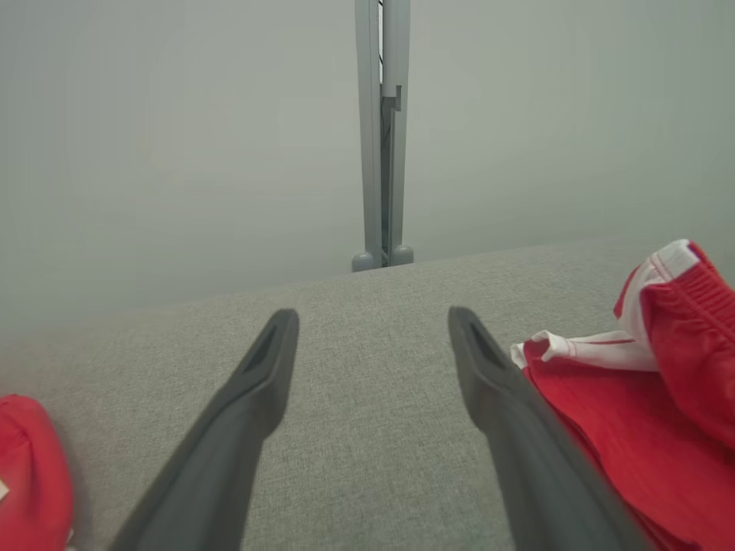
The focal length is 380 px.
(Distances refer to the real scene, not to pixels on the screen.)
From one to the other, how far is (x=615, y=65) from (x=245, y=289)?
0.716 metres

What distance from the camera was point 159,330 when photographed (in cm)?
31.6

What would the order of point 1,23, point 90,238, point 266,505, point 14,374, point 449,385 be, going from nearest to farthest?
point 266,505, point 449,385, point 14,374, point 1,23, point 90,238

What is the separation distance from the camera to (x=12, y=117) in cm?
47.8

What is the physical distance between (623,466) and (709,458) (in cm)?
4.4

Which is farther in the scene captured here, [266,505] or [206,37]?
[206,37]

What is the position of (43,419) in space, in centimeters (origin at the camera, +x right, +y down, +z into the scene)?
(-17.8, 7.9, 20.1)

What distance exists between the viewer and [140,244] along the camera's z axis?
59.4 cm

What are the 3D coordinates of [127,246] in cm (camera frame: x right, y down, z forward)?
(-37.2, -4.4, 59.2)

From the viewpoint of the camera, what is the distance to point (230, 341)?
0.291 meters

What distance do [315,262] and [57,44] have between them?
435 millimetres

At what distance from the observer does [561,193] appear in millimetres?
696

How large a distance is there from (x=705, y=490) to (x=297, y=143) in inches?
22.19

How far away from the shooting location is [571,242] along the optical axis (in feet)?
1.397

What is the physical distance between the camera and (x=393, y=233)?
685 millimetres

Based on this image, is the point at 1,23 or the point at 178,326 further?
the point at 1,23

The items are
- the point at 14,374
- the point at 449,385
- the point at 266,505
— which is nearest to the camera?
the point at 266,505

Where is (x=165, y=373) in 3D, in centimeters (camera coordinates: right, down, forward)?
(-14.0, 6.9, 26.0)

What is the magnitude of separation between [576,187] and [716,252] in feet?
1.127

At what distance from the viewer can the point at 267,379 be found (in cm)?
7.8

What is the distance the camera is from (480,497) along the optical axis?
0.171m

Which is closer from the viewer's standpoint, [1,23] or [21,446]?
[21,446]

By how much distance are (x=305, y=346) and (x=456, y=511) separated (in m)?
0.152
